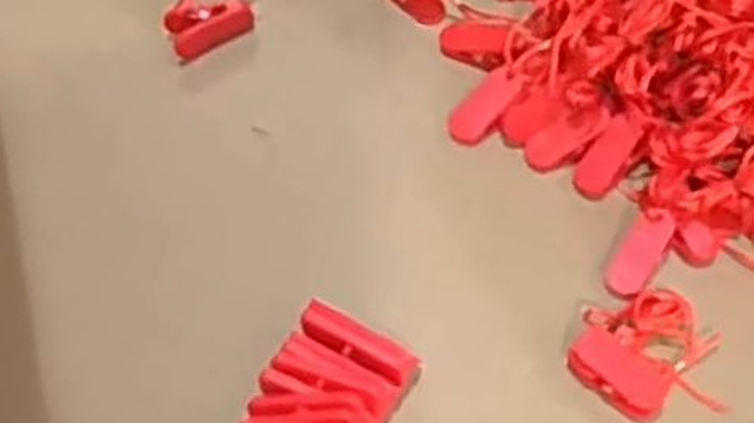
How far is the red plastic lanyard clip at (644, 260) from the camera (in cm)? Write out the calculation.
Opposite edges: (664, 210), (615, 297)
Physical size ≈ 5.1 cm
Size in the image = √((664 - 615)² + (297 - 210)²) = 100 px
Focal length ≈ 1130 px
Depth = focal length · physical size / size in the image = 1130 · 5.1 / 100 = 57.6 cm
